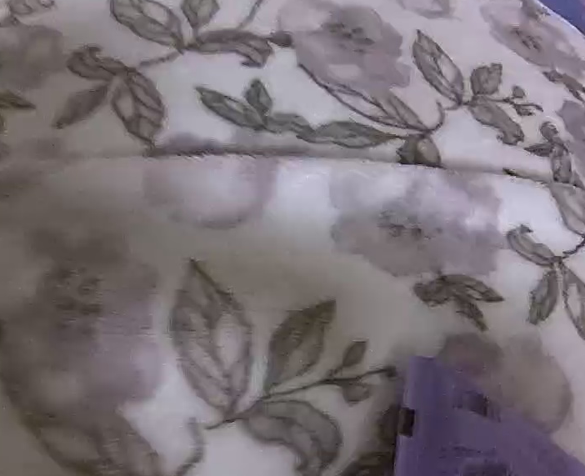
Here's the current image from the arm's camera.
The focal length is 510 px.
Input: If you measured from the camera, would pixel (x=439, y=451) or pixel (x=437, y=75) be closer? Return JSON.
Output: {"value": "pixel (x=439, y=451)"}
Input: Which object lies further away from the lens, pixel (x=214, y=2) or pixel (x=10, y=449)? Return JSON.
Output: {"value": "pixel (x=214, y=2)"}
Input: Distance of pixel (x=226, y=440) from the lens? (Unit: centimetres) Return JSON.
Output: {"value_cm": 15.2}
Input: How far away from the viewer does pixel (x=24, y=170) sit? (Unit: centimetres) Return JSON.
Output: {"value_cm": 16.8}
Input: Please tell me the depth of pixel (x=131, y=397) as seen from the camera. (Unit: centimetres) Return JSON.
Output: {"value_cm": 15.1}
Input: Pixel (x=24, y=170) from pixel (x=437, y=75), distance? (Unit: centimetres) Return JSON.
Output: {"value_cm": 19.5}
